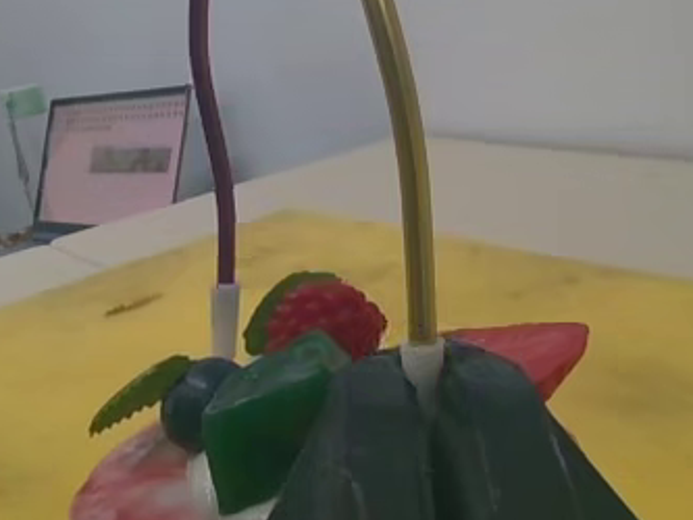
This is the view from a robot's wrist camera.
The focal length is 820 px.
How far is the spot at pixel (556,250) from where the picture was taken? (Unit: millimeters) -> ~450mm
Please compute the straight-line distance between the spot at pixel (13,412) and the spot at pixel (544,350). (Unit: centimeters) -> ~26.2cm
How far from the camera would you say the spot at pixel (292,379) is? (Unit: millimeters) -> ~104mm
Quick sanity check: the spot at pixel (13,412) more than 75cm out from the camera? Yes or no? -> No
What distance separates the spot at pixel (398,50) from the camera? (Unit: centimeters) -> ~9.3cm
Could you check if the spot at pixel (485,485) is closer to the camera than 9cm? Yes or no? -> Yes
